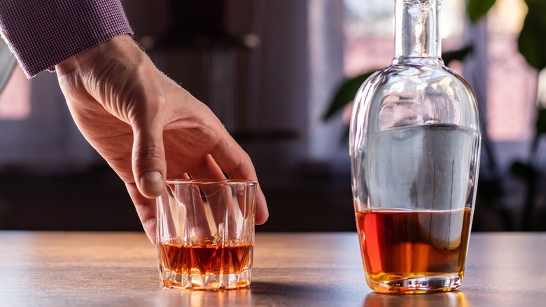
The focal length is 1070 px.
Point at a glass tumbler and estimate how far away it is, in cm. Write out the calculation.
Pixel: (206, 233)
Opposite edges: (197, 289), (215, 179)
Size in the image = √((215 − 197)² + (289 − 179)²) = 111 px
Real size ≈ 8.5 cm
Depth = focal length × real size ÷ size in the image = 1070 × 8.5 ÷ 111 = 81.9 cm
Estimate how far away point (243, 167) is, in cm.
102.4
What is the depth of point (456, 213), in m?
0.81
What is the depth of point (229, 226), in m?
0.83
